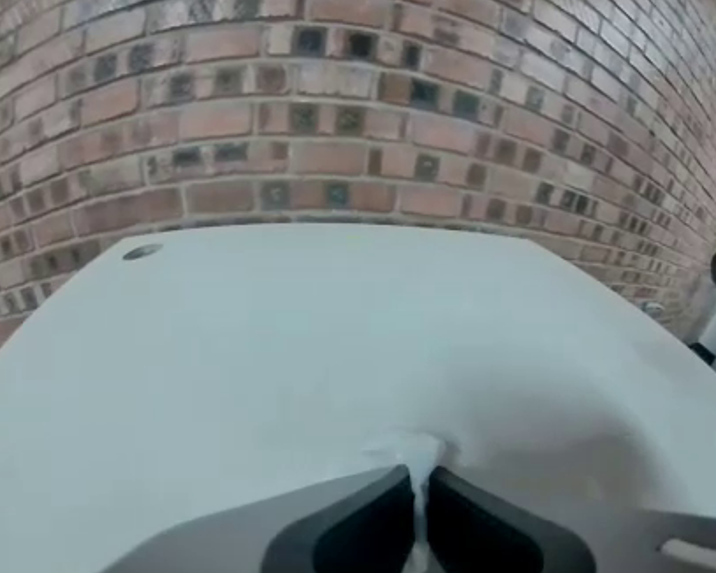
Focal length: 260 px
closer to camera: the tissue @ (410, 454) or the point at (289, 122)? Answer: the tissue @ (410, 454)
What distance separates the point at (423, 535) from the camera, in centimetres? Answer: 7.8 centimetres
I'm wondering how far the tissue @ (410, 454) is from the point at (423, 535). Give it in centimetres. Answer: 3.8 centimetres
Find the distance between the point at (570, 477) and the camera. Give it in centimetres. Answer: 8.3 centimetres
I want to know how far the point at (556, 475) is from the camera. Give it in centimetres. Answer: 8.6 centimetres
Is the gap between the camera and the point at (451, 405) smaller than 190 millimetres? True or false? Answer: true
